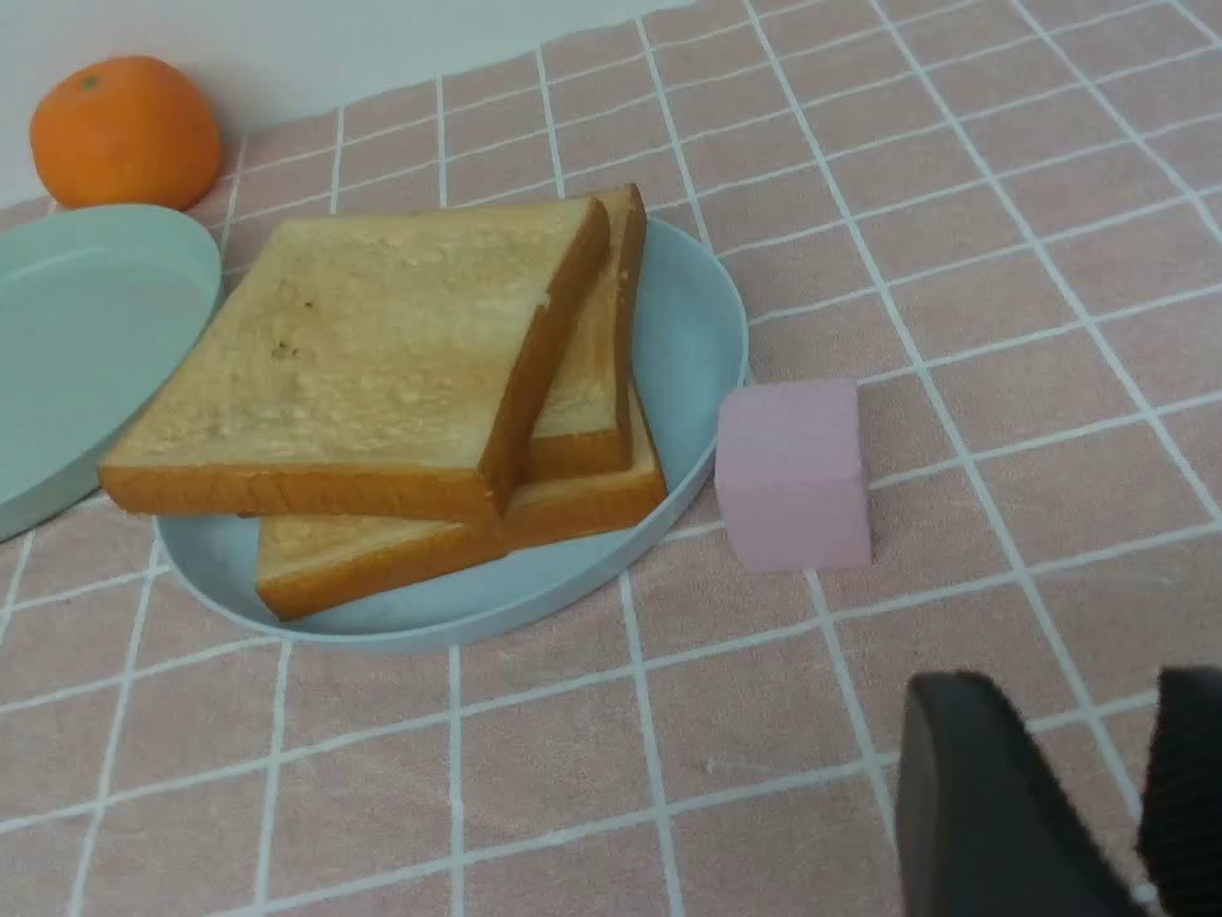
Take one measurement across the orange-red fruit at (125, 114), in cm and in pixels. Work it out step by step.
Real span ≈ 6.3 cm
Edge pixels: (124, 202), (126, 57)
Span in the image = sqrt((126 - 124)^2 + (202 - 57)^2) = 145 px
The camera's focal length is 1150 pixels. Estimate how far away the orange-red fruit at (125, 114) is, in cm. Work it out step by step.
Distance from the camera = focal length * real span / span in the image = 1150 * 6.3 / 145 = 50.0 cm
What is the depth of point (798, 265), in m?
0.384
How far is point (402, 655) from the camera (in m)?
0.309
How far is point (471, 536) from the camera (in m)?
0.317
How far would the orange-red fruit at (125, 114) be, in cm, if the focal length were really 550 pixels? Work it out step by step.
Distance from the camera = focal length * real span / span in the image = 550 * 6.3 / 145 = 23.9 cm
